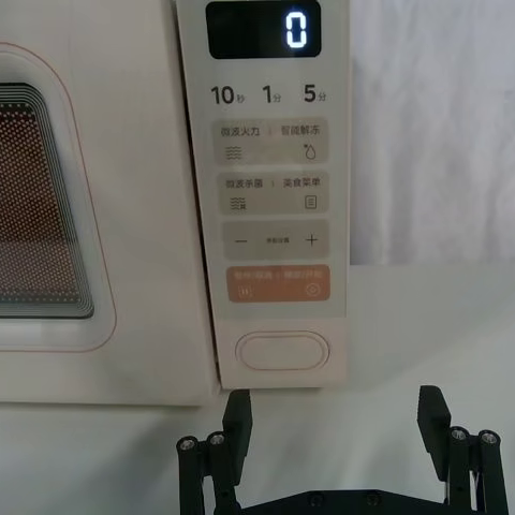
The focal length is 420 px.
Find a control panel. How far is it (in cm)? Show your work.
Position in the image: (278, 193)
Edge pixels: (199, 194), (348, 192)
Size in the image = √((348 - 199)² + (194 - 192)²) = 149 px
Actual size ≈ 7.9 cm
Distance = focal length × actual size / size in the image = 420 × 7.9 / 149 = 22.3 cm
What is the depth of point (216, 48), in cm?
19.8
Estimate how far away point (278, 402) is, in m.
0.279
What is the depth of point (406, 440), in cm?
25.1
